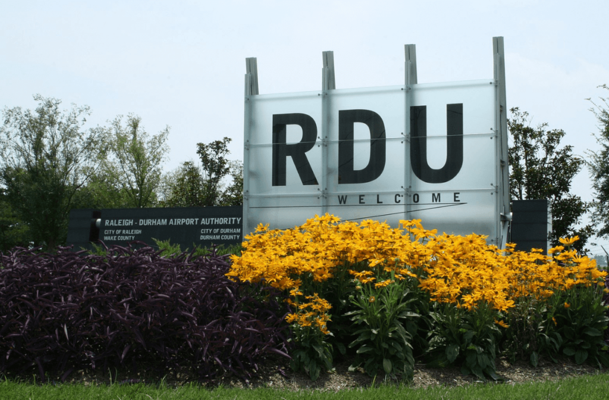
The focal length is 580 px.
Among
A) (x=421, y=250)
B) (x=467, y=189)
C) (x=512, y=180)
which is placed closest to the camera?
(x=421, y=250)

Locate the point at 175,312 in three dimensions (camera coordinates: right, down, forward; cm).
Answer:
(-96, 83, 434)

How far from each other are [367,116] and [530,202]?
18.2 feet

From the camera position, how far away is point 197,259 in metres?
5.28

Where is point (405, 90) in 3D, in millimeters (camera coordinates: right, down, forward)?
(1528, -1654, 8812)

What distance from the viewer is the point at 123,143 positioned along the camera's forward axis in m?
43.8

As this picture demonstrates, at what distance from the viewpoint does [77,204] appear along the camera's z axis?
42562 millimetres

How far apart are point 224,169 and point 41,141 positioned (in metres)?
15.9

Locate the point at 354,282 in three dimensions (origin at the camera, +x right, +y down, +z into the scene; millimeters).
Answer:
(411, 682, 4844)

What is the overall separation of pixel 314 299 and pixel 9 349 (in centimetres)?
241

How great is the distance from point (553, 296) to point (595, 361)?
2.10 ft

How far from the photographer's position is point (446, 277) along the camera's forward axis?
16.1 ft

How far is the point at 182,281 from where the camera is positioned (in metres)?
4.67

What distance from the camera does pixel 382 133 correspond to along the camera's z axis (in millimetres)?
8875

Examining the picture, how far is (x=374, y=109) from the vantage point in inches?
352

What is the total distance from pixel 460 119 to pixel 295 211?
2.84 m

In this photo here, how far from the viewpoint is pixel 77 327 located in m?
4.35

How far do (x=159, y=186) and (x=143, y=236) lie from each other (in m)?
26.6

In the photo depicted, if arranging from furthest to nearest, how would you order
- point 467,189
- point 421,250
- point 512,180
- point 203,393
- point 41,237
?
1. point 41,237
2. point 512,180
3. point 467,189
4. point 421,250
5. point 203,393

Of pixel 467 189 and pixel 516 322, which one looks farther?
pixel 467 189

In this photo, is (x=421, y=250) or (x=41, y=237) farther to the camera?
(x=41, y=237)

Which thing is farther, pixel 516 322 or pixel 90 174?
pixel 90 174

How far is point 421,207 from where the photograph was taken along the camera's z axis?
865 centimetres
